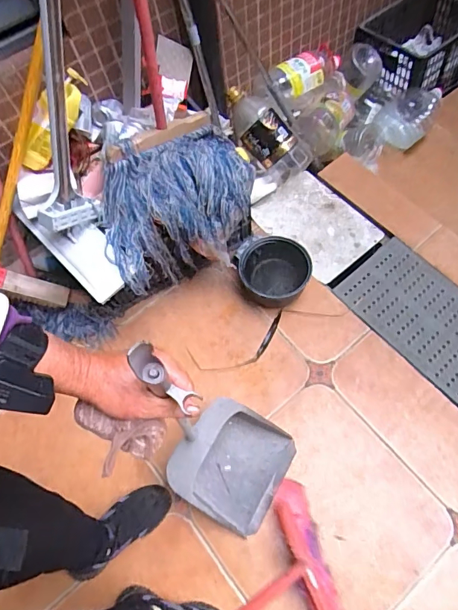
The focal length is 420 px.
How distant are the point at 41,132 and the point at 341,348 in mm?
953

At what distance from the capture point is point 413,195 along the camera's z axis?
1420 mm

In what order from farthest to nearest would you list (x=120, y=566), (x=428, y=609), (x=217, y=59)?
(x=217, y=59) → (x=120, y=566) → (x=428, y=609)

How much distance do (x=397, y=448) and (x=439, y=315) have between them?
39.7 cm

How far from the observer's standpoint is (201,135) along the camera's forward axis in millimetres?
1155

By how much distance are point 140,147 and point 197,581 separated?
3.340 feet

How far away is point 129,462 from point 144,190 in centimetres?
65.9

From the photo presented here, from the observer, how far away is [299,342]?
1.17 metres

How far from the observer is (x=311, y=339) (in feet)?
3.86

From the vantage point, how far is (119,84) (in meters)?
1.44

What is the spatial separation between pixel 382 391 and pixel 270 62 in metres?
1.29

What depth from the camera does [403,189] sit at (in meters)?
1.43

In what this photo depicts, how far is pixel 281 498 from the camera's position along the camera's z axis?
973 millimetres

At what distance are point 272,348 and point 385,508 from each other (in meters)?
0.47

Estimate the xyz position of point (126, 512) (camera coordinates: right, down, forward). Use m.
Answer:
(-0.230, 0.472, 0.973)

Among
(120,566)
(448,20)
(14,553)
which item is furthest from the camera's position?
(448,20)

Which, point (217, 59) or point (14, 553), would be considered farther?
point (217, 59)

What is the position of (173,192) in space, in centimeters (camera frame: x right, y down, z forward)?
(-13.6, -27.7, 105.0)

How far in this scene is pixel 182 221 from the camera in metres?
1.04

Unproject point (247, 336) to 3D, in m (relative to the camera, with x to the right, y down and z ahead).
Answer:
(0.054, 0.090, 1.193)

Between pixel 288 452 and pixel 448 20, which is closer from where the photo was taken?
pixel 288 452

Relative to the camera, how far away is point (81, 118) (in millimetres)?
1170
